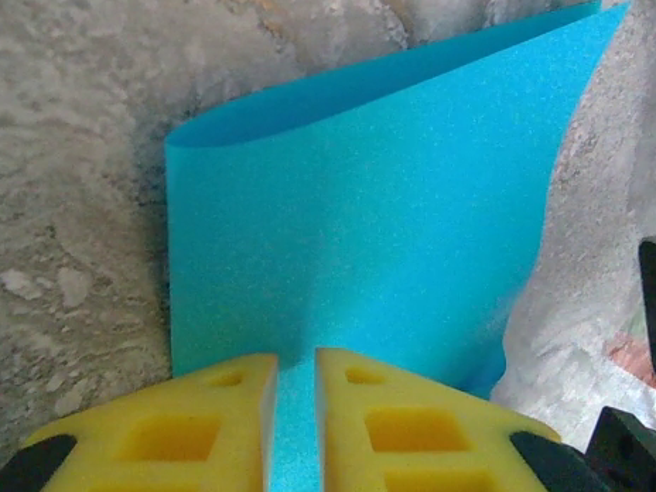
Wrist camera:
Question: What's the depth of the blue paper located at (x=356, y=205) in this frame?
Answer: 3.4 inches

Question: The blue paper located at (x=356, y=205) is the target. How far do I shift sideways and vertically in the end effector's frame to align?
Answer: right: 0.4 inches; up: 1.2 inches

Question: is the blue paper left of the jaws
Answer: no

